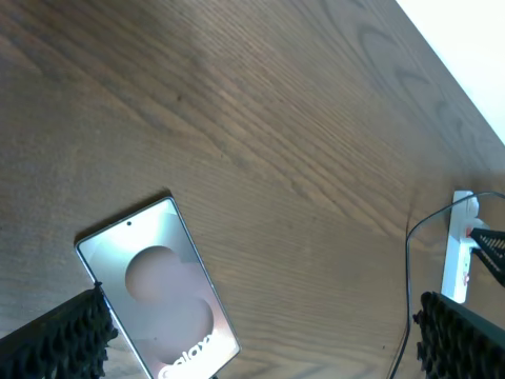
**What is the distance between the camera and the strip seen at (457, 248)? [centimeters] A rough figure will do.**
about 59 cm

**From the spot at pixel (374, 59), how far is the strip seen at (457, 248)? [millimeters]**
about 372 mm

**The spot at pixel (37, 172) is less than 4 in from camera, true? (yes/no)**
no

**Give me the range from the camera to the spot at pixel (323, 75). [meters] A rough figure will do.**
about 0.40 m

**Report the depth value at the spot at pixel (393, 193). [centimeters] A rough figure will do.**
about 50 cm

